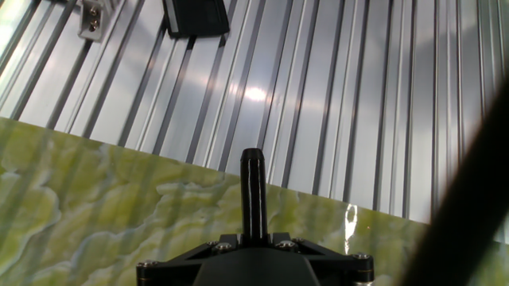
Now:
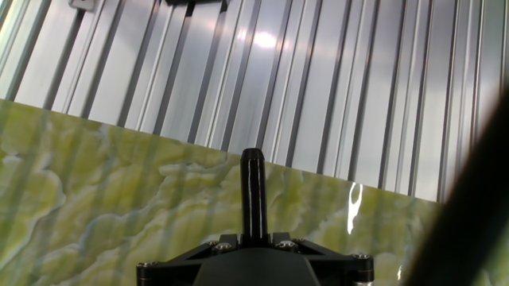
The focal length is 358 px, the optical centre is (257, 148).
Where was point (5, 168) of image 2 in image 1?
[3, 184]
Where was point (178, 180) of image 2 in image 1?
[175, 199]
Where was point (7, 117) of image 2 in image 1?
[10, 134]
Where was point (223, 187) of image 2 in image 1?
[220, 207]
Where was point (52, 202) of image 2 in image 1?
[47, 219]
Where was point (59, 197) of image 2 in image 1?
[54, 214]
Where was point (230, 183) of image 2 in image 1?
[227, 203]
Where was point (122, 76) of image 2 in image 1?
[124, 100]
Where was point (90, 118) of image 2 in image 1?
[91, 138]
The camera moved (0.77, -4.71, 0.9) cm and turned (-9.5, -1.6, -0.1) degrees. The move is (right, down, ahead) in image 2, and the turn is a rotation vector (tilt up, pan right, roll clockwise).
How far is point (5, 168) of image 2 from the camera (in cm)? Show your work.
Match in image 1: (3, 184)
Lens distortion: small
Corrected for the turn = (3, 184) rotated by (9.5, 1.6, 0.1) degrees = (18, 124)
Shift in y = 124 - 168 = -44 px
Pixels from centre = 124 - 148 = -24 px
Depth = (focal length · move down - pixels from centre · move ahead) / shift = (358 · (-4.71) - (-24) · 0.9) / (-44) = (-1686.18 - (-21.6)) / (-44) = -1664.58 / (-44) = 37.8 cm
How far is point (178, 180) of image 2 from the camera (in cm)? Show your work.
Match in image 1: (175, 199)
Lens distortion: small
Corrected for the turn = (175, 199) rotated by (9.5, 1.6, 0.1) degrees = (186, 139)
Shift in y = 139 - 180 = -41 px
Pixels from centre = 139 - 148 = -9 px
Depth = (focal length · move down - pixels from centre · move ahead) / shift = (358 · (-4.71) - (-9) · 0.9) / (-41) = (-1686.18 - (-8.1)) / (-41) = -1678.08 / (-41) = 40.9 cm
